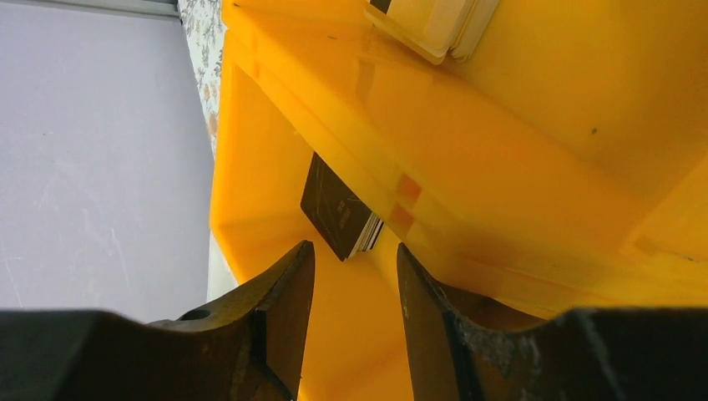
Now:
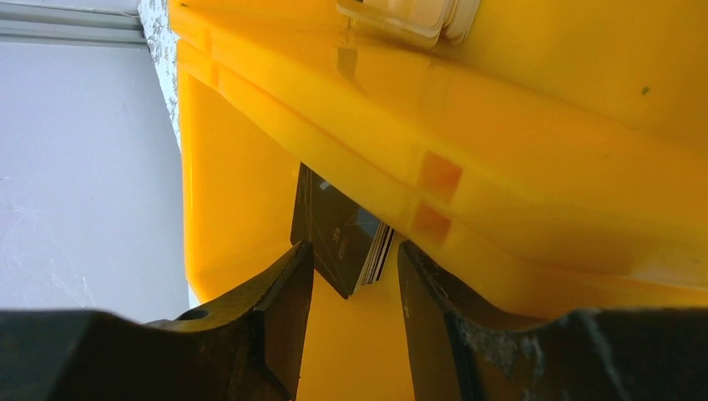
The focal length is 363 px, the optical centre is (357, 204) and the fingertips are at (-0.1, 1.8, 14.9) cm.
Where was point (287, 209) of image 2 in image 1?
[301, 179]
